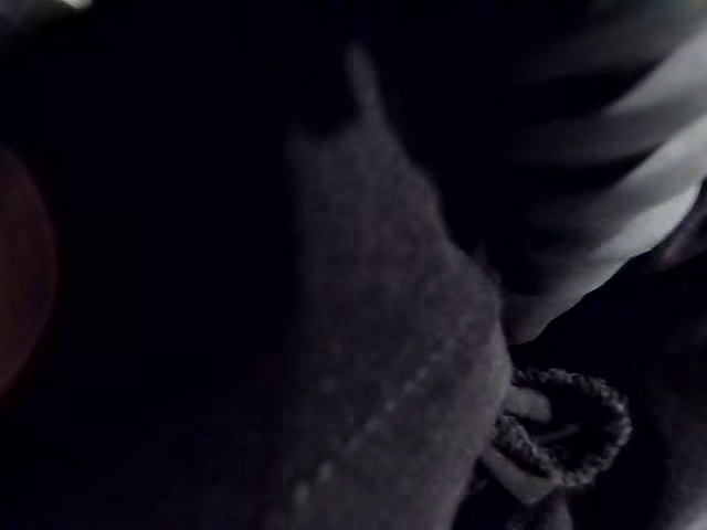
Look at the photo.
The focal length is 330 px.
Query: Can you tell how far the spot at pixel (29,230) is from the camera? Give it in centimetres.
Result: 7.1 cm
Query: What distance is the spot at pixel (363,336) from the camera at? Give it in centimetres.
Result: 6.6 cm
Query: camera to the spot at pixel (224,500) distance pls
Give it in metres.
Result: 0.064 m
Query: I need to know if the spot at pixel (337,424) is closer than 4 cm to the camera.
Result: No
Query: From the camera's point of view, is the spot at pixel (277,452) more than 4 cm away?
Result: Yes
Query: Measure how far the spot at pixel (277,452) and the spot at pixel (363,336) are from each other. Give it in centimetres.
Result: 3.1 cm
